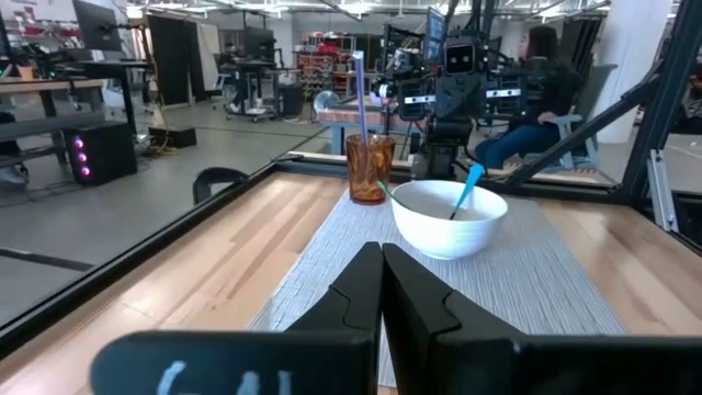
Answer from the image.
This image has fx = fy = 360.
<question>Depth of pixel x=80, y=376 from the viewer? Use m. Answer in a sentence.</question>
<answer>It's roughly 0.31 meters from the lens.</answer>
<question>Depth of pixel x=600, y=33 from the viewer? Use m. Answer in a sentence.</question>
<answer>It's roughly 3.34 meters from the lens.</answer>
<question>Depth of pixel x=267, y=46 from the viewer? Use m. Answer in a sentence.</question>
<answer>It's roughly 4.72 meters from the lens.</answer>
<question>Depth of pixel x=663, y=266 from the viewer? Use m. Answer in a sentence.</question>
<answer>It's roughly 0.47 meters from the lens.</answer>
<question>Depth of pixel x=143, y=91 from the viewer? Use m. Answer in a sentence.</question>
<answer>It's roughly 4.25 meters from the lens.</answer>
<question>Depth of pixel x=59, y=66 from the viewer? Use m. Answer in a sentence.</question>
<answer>It's roughly 3.13 meters from the lens.</answer>
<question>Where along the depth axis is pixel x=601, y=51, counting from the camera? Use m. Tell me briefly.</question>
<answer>Somewhere near 3.34 meters.</answer>
